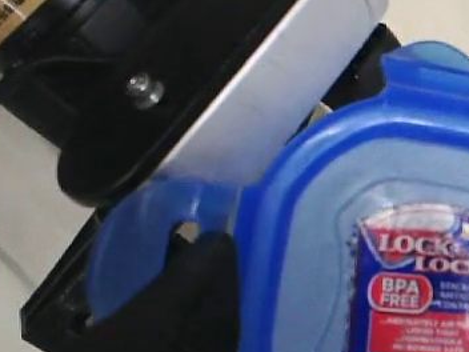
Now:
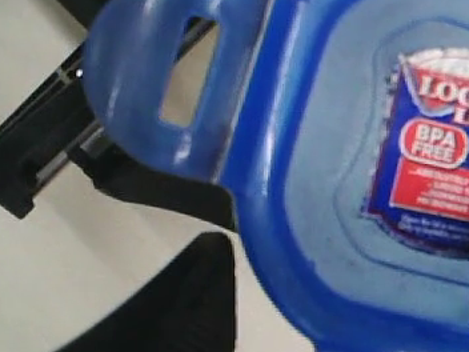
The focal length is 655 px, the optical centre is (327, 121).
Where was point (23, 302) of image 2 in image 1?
out of view
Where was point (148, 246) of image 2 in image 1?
out of view
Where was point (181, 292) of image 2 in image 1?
on the gripper
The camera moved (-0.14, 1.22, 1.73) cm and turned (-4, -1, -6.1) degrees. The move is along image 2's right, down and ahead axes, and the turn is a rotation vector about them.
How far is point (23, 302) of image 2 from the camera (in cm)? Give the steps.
Match in image 1: out of view, so can't triangulate
Estimated depth ≈ 26.1 cm
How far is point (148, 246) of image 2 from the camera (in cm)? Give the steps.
Match in image 1: out of view, so can't triangulate
Estimated depth ≈ 27.1 cm
